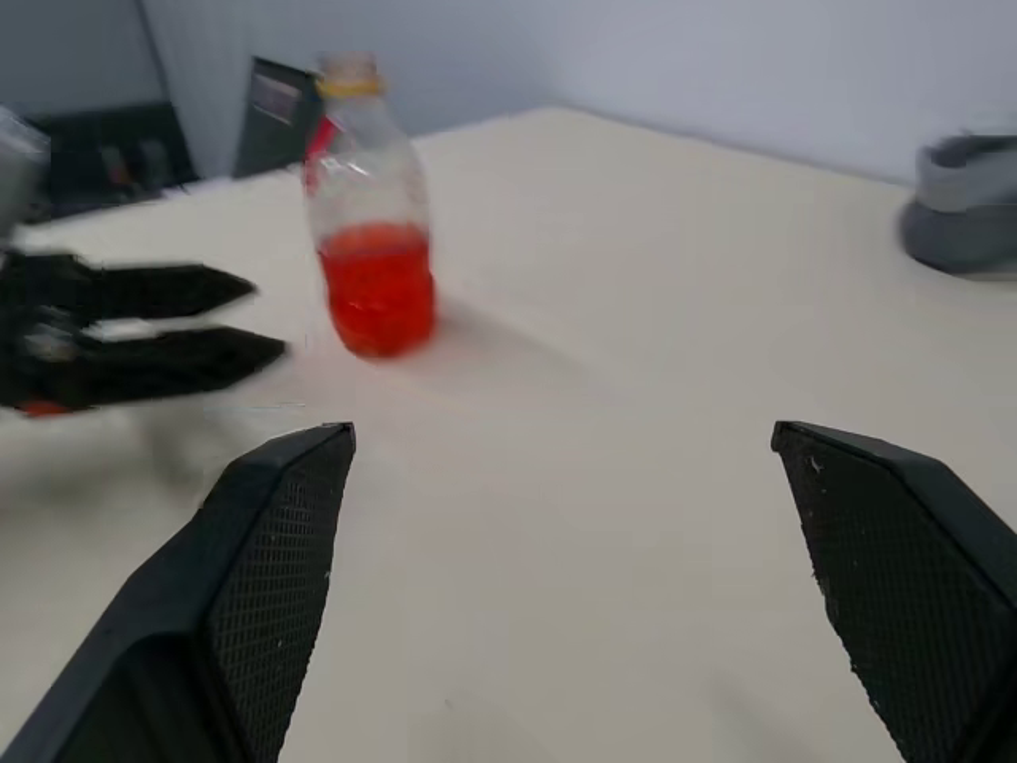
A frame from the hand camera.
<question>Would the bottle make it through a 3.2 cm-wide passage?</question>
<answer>nope</answer>
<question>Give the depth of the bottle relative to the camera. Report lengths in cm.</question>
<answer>around 32.0 cm</answer>
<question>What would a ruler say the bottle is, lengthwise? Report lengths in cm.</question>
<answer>around 15.8 cm</answer>
